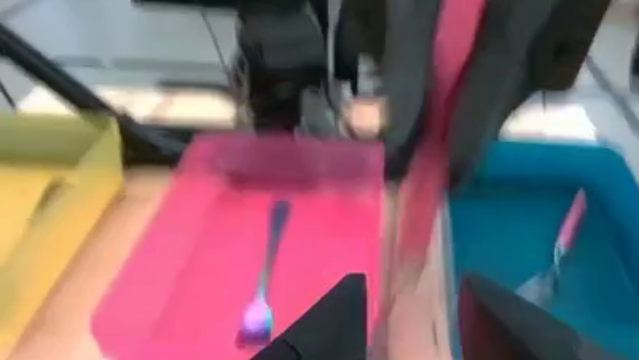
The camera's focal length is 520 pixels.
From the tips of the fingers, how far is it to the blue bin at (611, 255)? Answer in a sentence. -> The blue bin at (611, 255) lies roughly 44.4 centimeters from the fingertips.
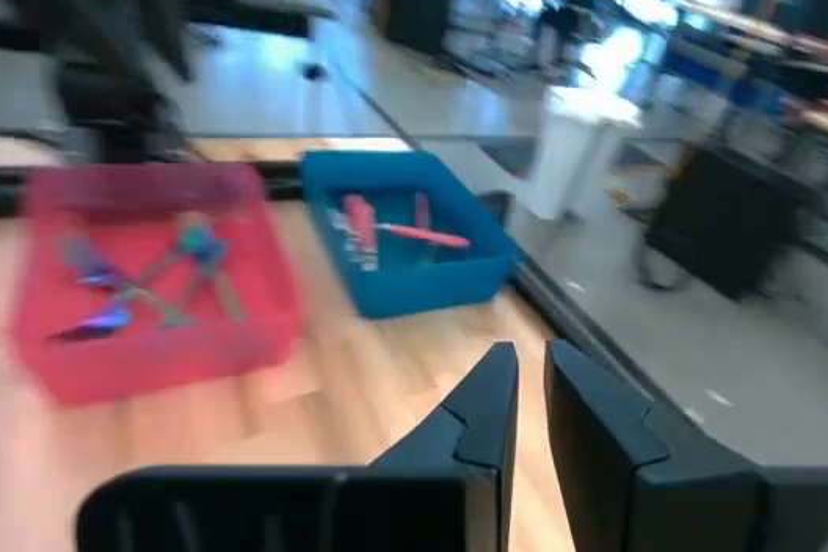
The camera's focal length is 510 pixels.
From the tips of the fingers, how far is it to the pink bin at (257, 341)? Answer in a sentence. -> The pink bin at (257, 341) lies roughly 34.8 centimeters from the fingertips.
